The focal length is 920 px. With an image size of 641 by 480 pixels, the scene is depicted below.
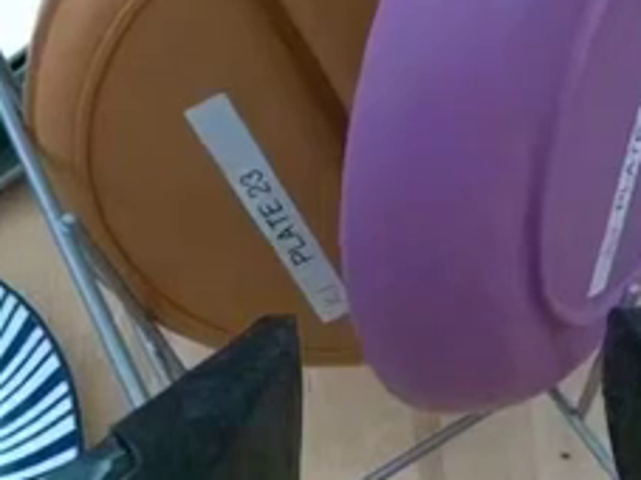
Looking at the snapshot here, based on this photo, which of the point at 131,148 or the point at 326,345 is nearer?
the point at 131,148

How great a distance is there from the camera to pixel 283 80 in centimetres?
23.8

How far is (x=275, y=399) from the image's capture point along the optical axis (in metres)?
0.087

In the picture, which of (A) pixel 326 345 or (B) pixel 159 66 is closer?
(B) pixel 159 66

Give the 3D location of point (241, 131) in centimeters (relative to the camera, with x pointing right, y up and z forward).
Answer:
(-2.1, 2.9, 24.4)

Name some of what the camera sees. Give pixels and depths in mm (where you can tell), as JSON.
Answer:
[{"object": "purple plate", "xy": [549, 72]}, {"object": "brown plate", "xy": [196, 187], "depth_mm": 251}]

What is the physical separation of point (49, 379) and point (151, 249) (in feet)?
0.410

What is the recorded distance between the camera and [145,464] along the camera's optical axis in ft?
0.228

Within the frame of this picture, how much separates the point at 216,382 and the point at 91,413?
300 millimetres

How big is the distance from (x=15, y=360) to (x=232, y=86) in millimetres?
185

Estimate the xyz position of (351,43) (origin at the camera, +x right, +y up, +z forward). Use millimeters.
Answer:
(8, 51, 235)

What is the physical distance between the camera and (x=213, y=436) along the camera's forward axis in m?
0.074

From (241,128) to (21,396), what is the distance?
177mm

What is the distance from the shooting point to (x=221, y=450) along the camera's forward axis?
0.071 m

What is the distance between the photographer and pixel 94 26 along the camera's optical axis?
22.4cm

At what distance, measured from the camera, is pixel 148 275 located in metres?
0.266

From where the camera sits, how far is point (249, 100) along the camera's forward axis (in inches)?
9.44
